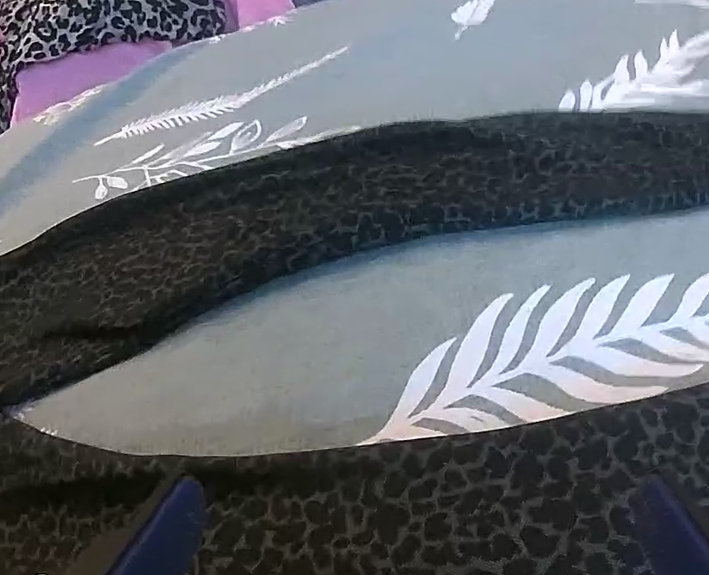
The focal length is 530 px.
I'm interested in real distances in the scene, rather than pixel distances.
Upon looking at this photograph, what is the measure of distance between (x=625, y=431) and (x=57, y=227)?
1.467 feet

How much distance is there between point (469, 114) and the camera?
0.41 m

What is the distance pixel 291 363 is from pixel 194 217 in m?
0.17

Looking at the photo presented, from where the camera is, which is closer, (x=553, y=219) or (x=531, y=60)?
(x=553, y=219)

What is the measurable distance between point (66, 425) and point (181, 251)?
148 mm

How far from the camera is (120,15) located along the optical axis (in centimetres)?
85.9

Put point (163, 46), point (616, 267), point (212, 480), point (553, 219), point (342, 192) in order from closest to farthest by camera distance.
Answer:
point (212, 480), point (616, 267), point (553, 219), point (342, 192), point (163, 46)

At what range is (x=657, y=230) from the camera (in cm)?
27.5

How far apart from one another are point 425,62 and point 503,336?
1.116ft

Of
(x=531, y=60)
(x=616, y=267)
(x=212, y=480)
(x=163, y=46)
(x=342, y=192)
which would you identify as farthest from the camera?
(x=163, y=46)

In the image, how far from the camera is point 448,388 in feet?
0.80

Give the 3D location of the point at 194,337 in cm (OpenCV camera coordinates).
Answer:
(-9.7, 2.9, 31.0)

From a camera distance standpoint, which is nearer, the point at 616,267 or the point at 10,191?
the point at 616,267

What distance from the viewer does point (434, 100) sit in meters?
0.43

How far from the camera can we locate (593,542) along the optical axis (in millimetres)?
158

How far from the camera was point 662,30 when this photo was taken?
0.45m

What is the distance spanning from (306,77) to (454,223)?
11.68 inches

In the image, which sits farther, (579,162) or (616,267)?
(579,162)

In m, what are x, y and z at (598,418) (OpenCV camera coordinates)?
(0.098, 0.053, 0.194)

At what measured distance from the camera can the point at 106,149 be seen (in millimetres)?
544

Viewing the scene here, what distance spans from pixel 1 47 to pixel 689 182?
4.948 ft

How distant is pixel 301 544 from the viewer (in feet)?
0.63

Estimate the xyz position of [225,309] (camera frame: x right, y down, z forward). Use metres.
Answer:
(-0.080, 0.013, 0.321)
